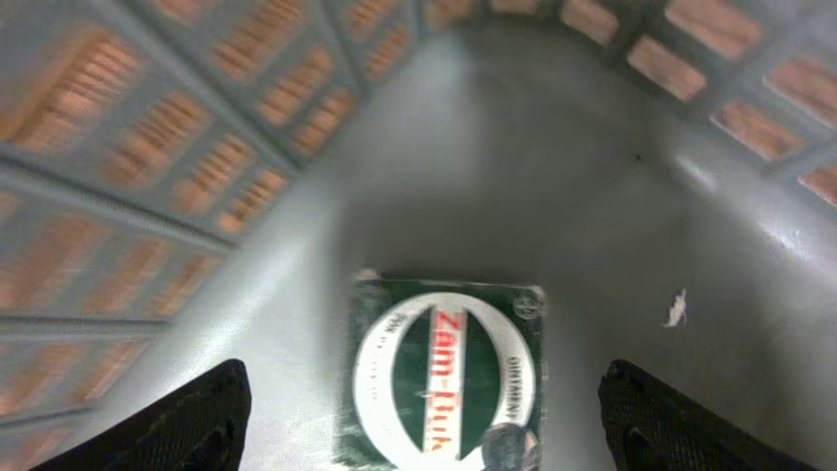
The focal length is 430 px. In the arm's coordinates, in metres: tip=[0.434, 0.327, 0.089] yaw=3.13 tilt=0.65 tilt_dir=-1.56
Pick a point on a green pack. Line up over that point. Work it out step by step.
Green pack: at (440, 401)
Where the gripper would land: (420, 370)
Error right in the picture ≈ 0.006 m
Error up in the picture ≈ -0.009 m
Picture right, in the arm's axes = (cos(yaw), sin(yaw)) = (cos(3.13), sin(3.13)) = (-1.000, 0.012)
Picture up, in the arm's axes = (-sin(yaw), cos(yaw)) = (-0.012, -1.000)
Move = error right · picture right + error up · picture up = 0.006 · (-1.000, 0.012) + (-0.009) · (-0.012, -1.000) = (-0.006, 0.009) m
Target = tip + move = (0.434, 0.327) + (-0.006, 0.009) = (0.428, 0.336) m
Length of the move = √((-0.006)² + 0.009²) = 0.011 m
Already lined up (within 0.02 m)? 0.011 < 0.02, so yes
